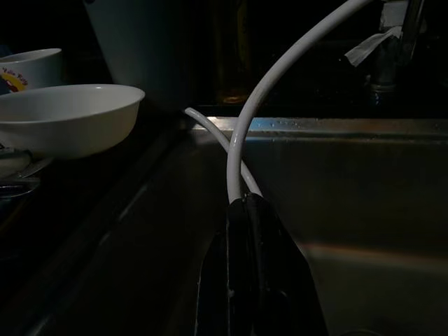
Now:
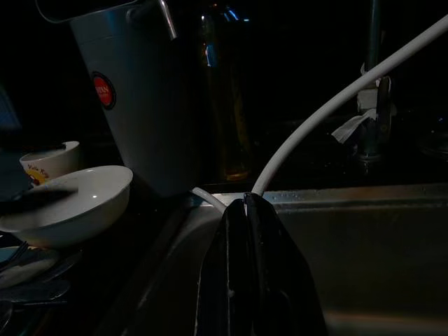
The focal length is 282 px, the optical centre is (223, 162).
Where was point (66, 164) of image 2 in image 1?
[46, 71]
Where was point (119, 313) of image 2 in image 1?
[98, 222]
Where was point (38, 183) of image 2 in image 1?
[16, 90]
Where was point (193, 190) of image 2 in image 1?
[185, 110]
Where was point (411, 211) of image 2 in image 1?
[417, 147]
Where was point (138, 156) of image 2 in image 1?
[126, 65]
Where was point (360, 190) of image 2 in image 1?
[366, 121]
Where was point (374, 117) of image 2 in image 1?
[397, 35]
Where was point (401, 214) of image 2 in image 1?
[405, 150]
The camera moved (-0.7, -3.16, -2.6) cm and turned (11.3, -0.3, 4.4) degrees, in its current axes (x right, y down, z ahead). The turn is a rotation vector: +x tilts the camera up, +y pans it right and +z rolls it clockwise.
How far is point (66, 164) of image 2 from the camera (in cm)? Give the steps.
In image 1: (46, 71)
Lens distortion: small
Without the rotation = (46, 71) rotated by (-11.3, 0.3, -4.4) degrees = (51, 143)
Shift in y = 143 - 164 = -21 px
Pixels from centre = 143 - 162 = -19 px
Depth = (focal length * move down - pixels from centre * move ahead) / shift = (282 * (-3.16) - (-19) * (-2.6)) / (-21) = (-891.12 - 49.4) / (-21) = -940.52 / (-21) = 44.8 cm
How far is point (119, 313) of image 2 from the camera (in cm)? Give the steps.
In image 1: (98, 222)
Lens distortion: small
Without the rotation = (98, 222) rotated by (-11.3, 0.3, -4.4) degrees = (99, 294)
Shift in x = 99 - 119 = -20 px
Pixels from centre = 99 - 223 = -124 px
Depth = (focal length * move right - pixels from centre * move ahead) / shift = (282 * (-0.7) - (-124) * (-2.6)) / (-20) = (-197.4 - 322.4) / (-20) = -519.8 / (-20) = 26.0 cm
